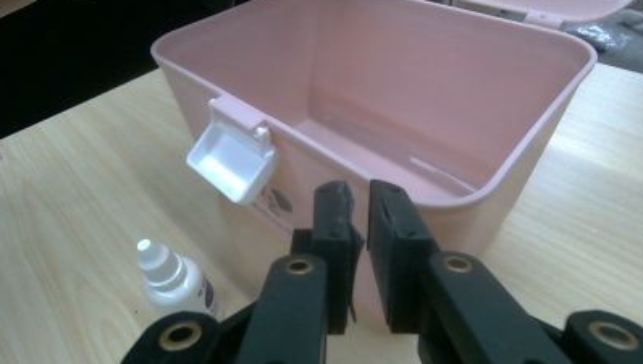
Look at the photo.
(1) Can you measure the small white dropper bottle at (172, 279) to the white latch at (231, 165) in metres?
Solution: 0.066 meters
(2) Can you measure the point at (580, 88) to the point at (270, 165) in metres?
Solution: 0.362 meters
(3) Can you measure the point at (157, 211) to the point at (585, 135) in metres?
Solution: 0.381 meters
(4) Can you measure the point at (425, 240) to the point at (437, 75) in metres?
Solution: 0.222 meters
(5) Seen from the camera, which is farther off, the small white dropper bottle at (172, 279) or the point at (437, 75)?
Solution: the point at (437, 75)
